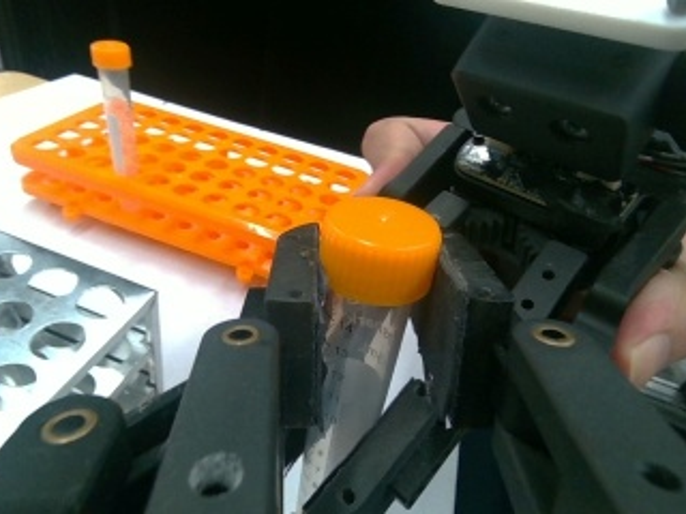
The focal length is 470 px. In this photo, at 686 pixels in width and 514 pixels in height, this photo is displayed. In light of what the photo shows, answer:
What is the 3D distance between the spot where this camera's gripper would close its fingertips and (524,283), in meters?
0.041

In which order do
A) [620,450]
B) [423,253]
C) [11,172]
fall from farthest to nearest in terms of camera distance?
1. [11,172]
2. [423,253]
3. [620,450]

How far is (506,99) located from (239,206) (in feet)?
0.740

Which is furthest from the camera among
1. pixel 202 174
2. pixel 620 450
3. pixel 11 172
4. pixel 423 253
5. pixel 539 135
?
pixel 11 172

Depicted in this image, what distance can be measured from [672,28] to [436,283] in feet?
0.195

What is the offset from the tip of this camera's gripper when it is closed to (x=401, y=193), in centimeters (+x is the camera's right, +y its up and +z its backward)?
(1.4, 2.1, -2.9)

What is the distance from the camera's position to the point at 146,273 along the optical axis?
30.9 centimetres

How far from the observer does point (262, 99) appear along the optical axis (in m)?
1.166

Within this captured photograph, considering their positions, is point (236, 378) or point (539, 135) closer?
point (236, 378)

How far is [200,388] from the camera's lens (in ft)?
0.202

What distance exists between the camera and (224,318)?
0.291 meters

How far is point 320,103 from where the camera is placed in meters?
1.119

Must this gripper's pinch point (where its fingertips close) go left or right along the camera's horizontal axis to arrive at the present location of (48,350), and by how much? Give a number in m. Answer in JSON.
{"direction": "left", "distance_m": 0.112}

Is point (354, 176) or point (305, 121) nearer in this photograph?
point (354, 176)

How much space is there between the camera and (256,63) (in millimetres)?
1126

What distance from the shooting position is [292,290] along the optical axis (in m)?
0.082

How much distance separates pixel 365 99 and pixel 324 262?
1.050m

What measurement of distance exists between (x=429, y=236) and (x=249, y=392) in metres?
0.048

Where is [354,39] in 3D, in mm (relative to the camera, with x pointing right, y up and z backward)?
(25, 477, -1020)

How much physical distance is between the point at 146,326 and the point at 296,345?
14.4 centimetres

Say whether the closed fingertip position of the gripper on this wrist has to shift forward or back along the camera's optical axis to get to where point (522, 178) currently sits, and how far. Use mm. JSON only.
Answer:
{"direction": "forward", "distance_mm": 18}

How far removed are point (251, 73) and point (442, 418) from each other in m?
1.184

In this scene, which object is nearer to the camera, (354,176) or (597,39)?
(597,39)

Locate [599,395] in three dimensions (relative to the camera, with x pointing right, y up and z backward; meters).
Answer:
(0.033, -0.018, -0.062)

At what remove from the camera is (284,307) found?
0.079 m

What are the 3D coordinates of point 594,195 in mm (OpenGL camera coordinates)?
(64, 15, -121)

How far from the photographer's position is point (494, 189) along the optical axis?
0.433 ft
